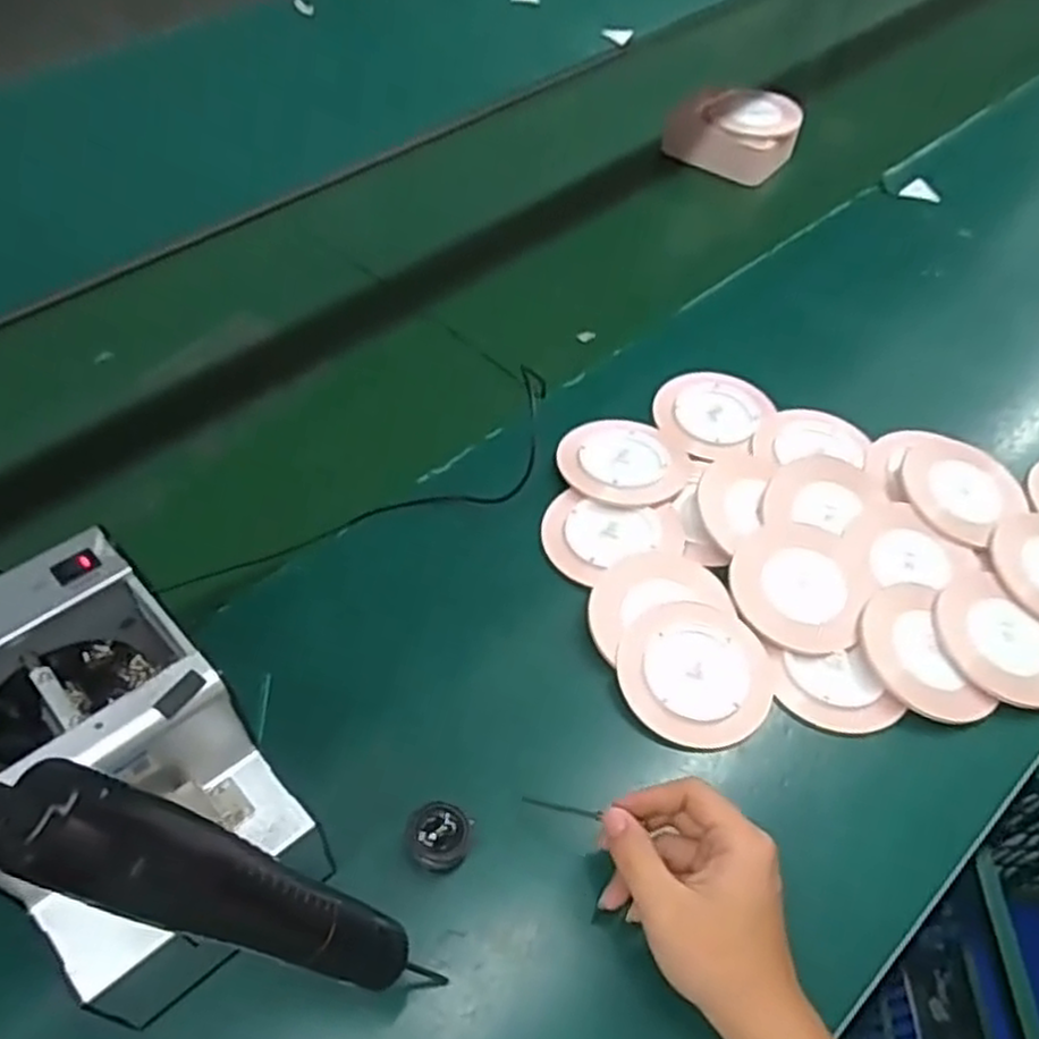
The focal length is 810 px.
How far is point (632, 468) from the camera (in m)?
0.633
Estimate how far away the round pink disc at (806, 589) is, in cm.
57.0
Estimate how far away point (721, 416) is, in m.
0.667
